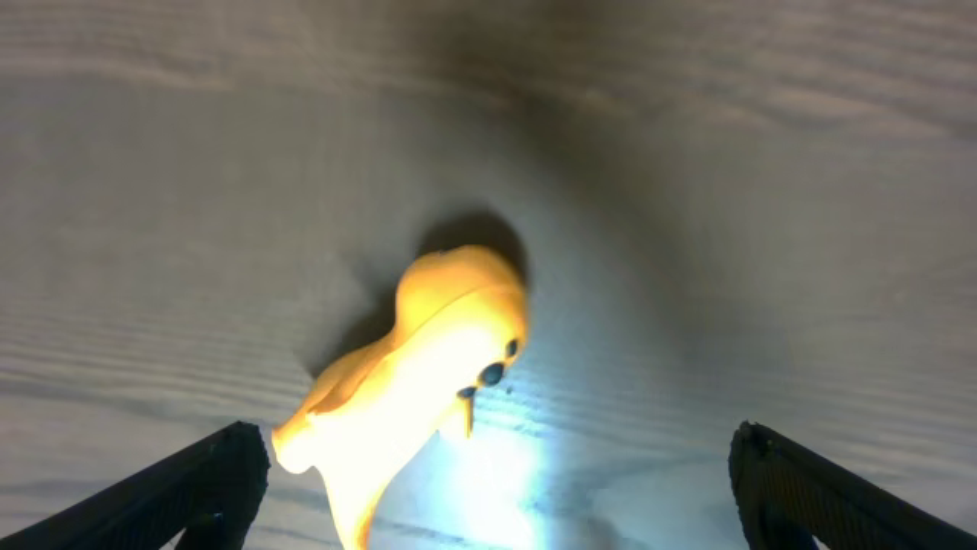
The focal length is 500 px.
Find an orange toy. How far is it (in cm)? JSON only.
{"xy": [391, 394], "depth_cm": 21.5}
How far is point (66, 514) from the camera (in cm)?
6.1
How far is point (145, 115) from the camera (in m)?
0.276
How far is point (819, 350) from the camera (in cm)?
26.6
